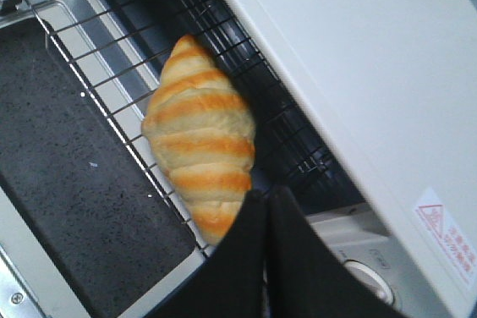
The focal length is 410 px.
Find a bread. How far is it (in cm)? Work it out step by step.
Position in the image: (197, 124)
Opposite edges: (159, 165), (248, 110)
Apparent size = sqrt((248 - 159)^2 + (165 - 110)^2) = 105 px
Real size ≈ 7.0 cm
Depth = focal length * real size / apparent size = 410 * 7.0 / 105 = 27.3 cm
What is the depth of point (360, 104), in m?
0.229
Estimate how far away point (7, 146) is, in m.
0.313
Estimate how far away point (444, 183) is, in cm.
24.3
